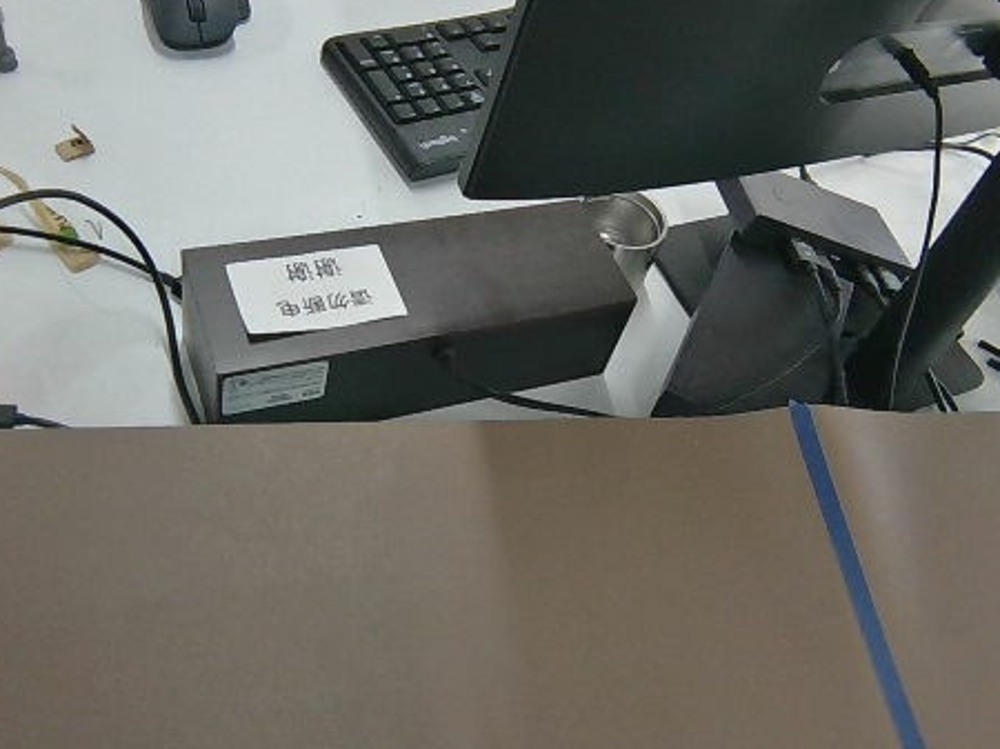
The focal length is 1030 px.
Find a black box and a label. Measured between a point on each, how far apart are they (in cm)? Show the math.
Black box: at (523, 294), depth ≈ 54.4 cm
Label: at (285, 385), depth ≈ 49.6 cm
Offset in the image plane ≈ 12.4 cm
Depth offset = 54.4 - 49.6 = 4.8 cm
Straight-line distance = √(offset in the image plane² + depth offset²) = √(12.4² + 4.8²) = 13.3 cm
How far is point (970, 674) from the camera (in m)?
0.420
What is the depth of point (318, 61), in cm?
73.3
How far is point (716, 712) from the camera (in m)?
0.384
